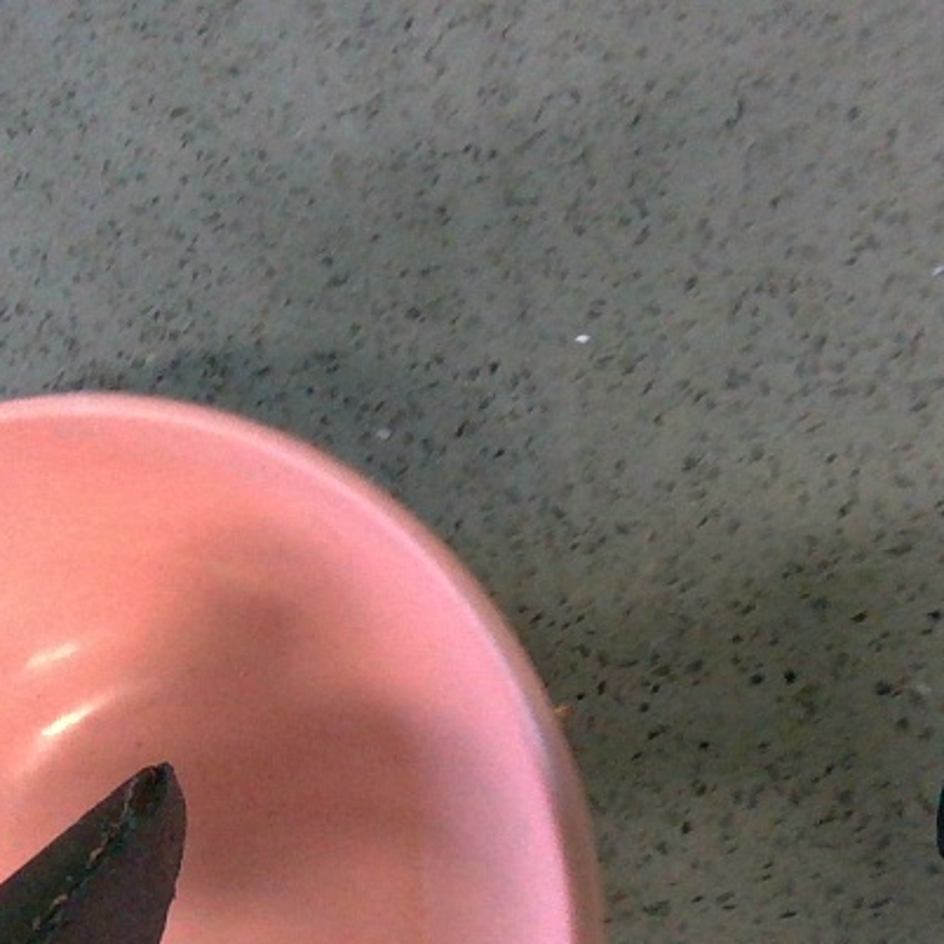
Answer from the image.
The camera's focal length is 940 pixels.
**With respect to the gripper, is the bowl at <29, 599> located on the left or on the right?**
left

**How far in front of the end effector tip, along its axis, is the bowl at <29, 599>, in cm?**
4.6

